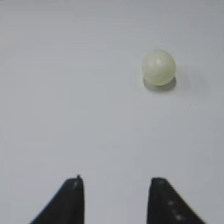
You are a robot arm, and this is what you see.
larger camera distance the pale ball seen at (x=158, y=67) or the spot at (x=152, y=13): the spot at (x=152, y=13)
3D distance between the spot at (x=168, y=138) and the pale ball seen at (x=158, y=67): 9 cm
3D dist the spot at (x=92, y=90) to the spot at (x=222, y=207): 22 cm
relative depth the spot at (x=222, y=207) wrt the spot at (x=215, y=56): -16 cm
